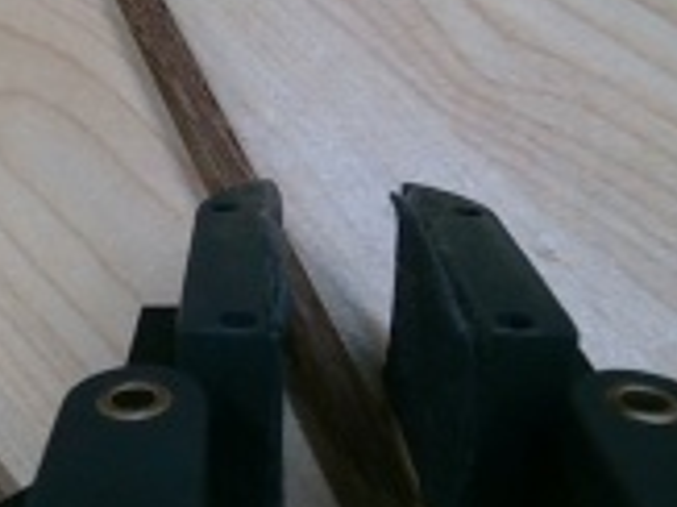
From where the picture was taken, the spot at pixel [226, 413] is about 74 mm away.
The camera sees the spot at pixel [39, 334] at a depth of 113 mm.
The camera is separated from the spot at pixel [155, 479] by 61 mm.
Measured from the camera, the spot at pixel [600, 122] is 131 mm away.
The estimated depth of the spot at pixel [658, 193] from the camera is 127 mm.
